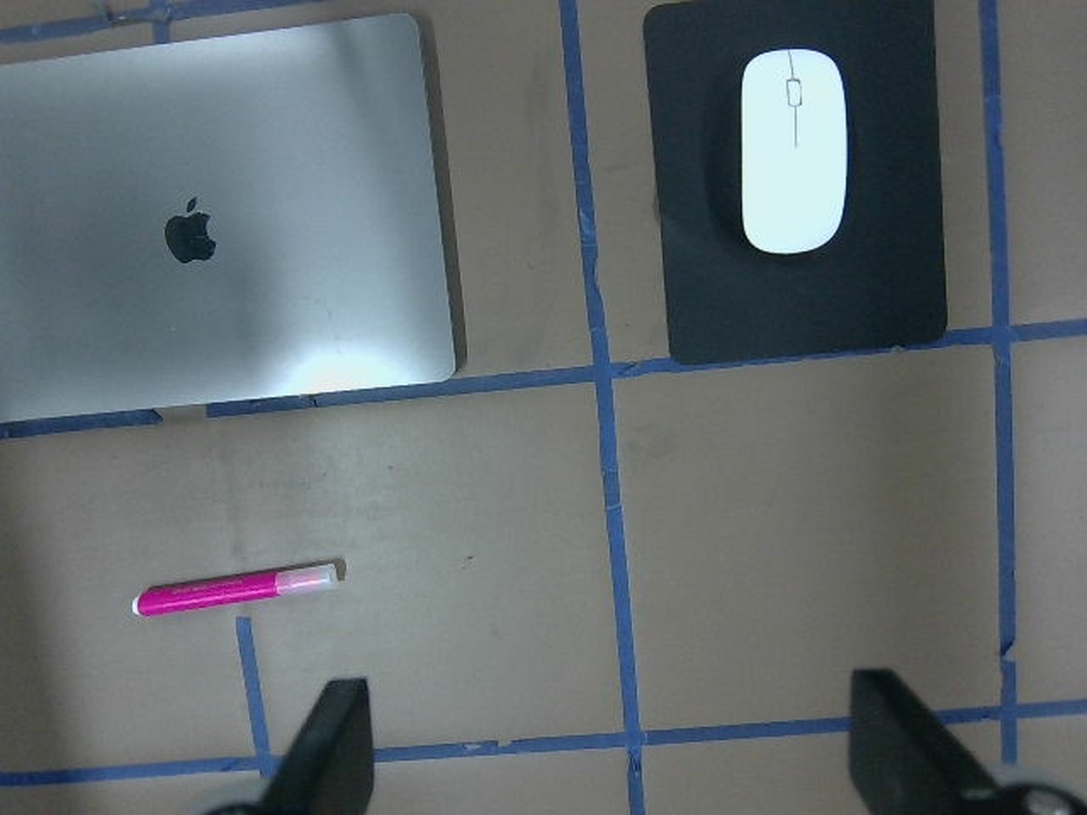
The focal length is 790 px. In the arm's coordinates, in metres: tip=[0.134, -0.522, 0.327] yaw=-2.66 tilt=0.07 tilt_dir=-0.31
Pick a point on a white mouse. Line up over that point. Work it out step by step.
White mouse: at (794, 148)
Where the gripper would land: (595, 467)
Gap right in the image ≈ 0.114 m
Gap up in the image ≈ 0.182 m
Image right, in the arm's axes = (cos(yaw), sin(yaw)) = (cos(-2.66), sin(-2.66)) = (-0.886, -0.463)
Image up, in the arm's axes = (-sin(yaw), cos(yaw)) = (0.463, -0.886)
Move = gap right × image right + gap up × image up = 0.114 × (-0.886, -0.463) + 0.182 × (0.463, -0.886) = (-0.017, -0.214) m
Target = tip + move = (0.134, -0.522) + (-0.017, -0.214) = (0.117, -0.736) m
Length of the move = √((-0.017)² + (-0.214)²) = 0.215 m
Lined up before moving (within 0.02 m)? 0.215 ≥ 0.02, so no
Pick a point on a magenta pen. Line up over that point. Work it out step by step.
Magenta pen: at (194, 595)
Where the gripper would land: (595, 467)
Gap right in the image ≈ -0.260 m
Gap up in the image ≈ -0.079 m
Image right, in the arm's axes = (cos(yaw), sin(yaw)) = (cos(-2.66), sin(-2.66)) = (-0.886, -0.463)
Image up, in the arm's axes = (-sin(yaw), cos(yaw)) = (0.463, -0.886)
Move = gap right × image right + gap up × image up = -0.260 × (-0.886, -0.463) + (-0.079) × (0.463, -0.886) = (0.194, 0.190) m
Target = tip + move = (0.134, -0.522) + (0.194, 0.190) = (0.328, -0.332) m
Length of the move = √(0.194² + 0.190²) = 0.272 m
Lined up before moving (within 0.02 m)? 0.272 ≥ 0.02, so no
